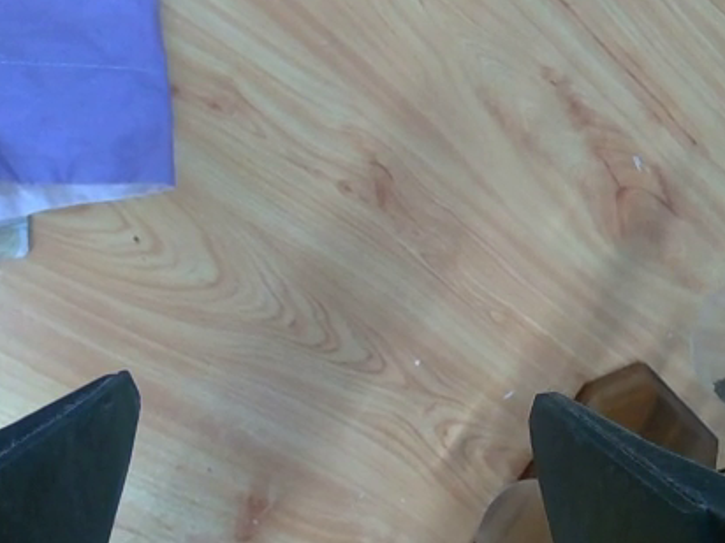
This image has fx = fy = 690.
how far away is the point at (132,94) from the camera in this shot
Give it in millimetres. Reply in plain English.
The depth of the point at (132,94) is 283 mm.
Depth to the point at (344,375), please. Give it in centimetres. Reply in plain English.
In camera coordinates, the point at (344,375) has a depth of 35.8 cm.
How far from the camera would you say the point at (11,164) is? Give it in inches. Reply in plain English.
The point at (11,164) appears at a camera distance of 10.4 in.
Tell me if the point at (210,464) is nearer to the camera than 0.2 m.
no
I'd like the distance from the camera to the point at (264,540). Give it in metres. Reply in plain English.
In camera coordinates, the point at (264,540) has a depth of 0.346 m.
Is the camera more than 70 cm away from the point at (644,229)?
no
